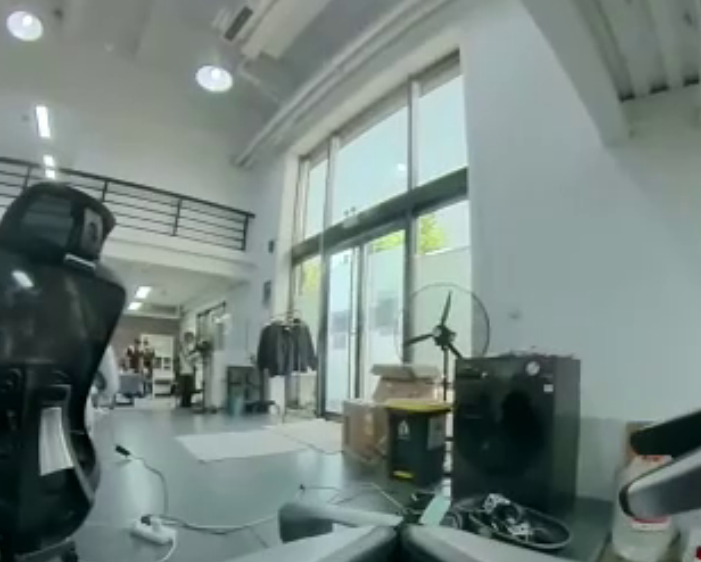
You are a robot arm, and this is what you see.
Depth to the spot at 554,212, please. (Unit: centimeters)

238.4 centimeters.

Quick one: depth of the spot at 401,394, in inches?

116.3 inches.

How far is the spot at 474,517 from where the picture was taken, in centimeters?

120.5 centimeters.

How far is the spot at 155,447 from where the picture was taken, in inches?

109.4 inches.

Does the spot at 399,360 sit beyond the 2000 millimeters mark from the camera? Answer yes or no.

Yes.

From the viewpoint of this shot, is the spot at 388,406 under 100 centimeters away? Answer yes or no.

No.

